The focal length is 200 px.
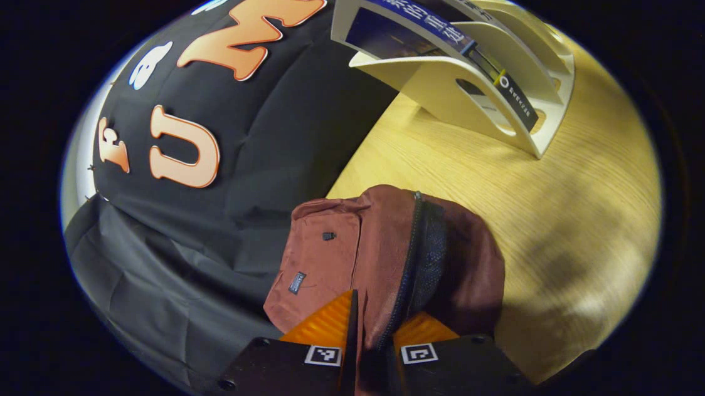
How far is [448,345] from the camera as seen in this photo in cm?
5.4

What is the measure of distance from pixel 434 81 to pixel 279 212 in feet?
2.29

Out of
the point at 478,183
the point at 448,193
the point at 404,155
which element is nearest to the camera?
the point at 478,183

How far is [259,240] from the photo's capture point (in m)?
0.72

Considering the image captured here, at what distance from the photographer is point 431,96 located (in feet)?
0.67

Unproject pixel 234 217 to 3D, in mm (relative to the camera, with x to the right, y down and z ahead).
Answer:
(-466, 82, 694)

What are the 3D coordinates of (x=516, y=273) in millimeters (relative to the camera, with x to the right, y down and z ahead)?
(147, 75, 122)

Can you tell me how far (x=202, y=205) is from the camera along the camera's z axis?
2.034ft

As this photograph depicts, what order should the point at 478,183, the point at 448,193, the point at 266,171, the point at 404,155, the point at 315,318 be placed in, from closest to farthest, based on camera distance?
1. the point at 315,318
2. the point at 478,183
3. the point at 448,193
4. the point at 404,155
5. the point at 266,171

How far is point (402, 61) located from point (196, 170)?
0.69 m

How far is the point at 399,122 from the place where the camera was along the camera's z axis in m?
0.46

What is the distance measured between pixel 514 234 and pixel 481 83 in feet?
0.50

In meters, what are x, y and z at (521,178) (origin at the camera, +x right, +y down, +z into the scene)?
(0.176, -0.026, 0.155)

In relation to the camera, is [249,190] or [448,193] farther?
[249,190]

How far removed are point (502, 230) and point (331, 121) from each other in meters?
0.53

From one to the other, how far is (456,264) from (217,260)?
0.81m

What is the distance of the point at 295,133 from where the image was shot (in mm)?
535

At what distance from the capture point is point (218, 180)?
1.895 ft

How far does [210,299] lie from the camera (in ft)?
1.58

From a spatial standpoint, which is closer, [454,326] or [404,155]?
[454,326]

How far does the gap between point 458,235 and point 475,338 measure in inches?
4.36

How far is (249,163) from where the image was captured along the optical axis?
560 millimetres

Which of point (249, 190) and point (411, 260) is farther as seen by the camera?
point (249, 190)
